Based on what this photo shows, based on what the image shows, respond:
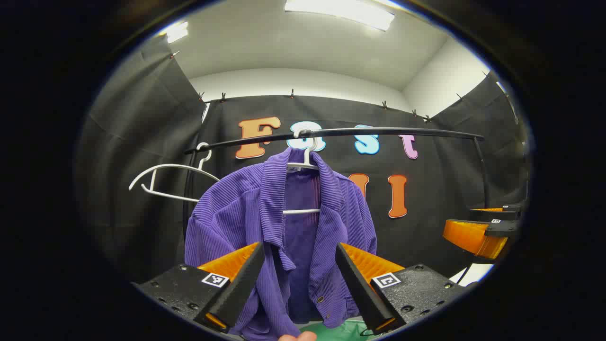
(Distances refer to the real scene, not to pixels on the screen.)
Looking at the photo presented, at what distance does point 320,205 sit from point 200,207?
7.73 inches

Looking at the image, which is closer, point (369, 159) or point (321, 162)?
point (321, 162)

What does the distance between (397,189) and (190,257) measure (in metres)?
0.979

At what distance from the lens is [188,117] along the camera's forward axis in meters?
0.740

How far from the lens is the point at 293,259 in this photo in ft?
0.828

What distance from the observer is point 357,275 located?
7.7 centimetres

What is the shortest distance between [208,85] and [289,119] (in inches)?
70.35

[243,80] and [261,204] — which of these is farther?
[243,80]

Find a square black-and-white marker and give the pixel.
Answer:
[215, 279]

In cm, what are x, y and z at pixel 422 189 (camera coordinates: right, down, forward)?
(74.5, 11.6, 72.4)

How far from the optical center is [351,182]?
1.141ft

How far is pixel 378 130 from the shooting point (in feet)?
0.909

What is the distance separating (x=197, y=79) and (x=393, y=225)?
3.178 meters

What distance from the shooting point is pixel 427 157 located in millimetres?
739

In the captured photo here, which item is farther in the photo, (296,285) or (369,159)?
(369,159)

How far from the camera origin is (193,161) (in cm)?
38.7

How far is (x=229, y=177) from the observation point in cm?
21.3

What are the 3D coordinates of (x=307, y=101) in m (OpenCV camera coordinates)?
(0.033, -0.587, 0.989)

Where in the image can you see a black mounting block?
(173,290)
